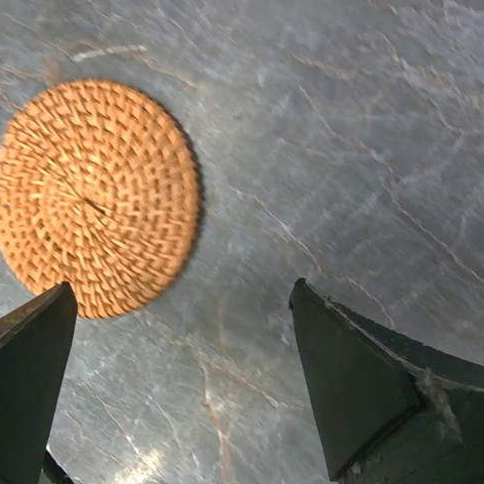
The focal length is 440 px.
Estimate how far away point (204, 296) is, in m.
0.178
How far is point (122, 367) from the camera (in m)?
0.194
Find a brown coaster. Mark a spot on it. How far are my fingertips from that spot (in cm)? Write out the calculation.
Where the fingertips would meet: pixel (182, 292), depth: about 15.0 cm
Brown coaster: pixel (96, 182), depth: about 18.1 cm
Forward = object depth - fingertip depth = 18.1 - 15.0 = 3.1 cm
Right of the fingertips: about -3.6 cm
Down from the fingertips: about -4.2 cm
Total distance = sqrt(forward^2 + right^2 + down^2) = sqrt(3.1^2 + (-3.6)^2 + (-4.2)^2) = 6.3 cm
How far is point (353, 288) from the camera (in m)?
0.159
